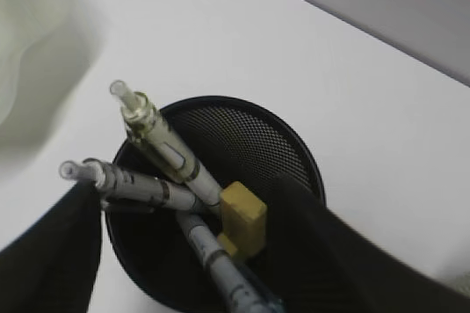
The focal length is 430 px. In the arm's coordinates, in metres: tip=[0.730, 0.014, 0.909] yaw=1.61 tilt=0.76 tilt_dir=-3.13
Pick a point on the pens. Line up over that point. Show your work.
Pens: at (162, 145)
Going straight down, the gripper lands at: (179, 230)
Error right in the image ~ -0.008 m
Error up in the image ~ 0.027 m
Image right, in the arm's axes = (cos(yaw), sin(yaw)) = (cos(1.61), sin(1.61)) = (-0.039, 0.999)
Image up, in the arm's axes = (-sin(yaw), cos(yaw)) = (-0.999, -0.039)
Move = error right * image right + error up * image up = -0.008 * (-0.039, 0.999) + 0.027 * (-0.999, -0.039) = (-0.027, -0.009) m
New position = tip + move = (0.730, 0.014) + (-0.027, -0.009) = (0.703, 0.005) m
Distance to move = sqrt((-0.027)**2 + (-0.009)**2) = 0.028 m
Lined up before the move (within 0.02 m)? 0.028 >= 0.02, so no
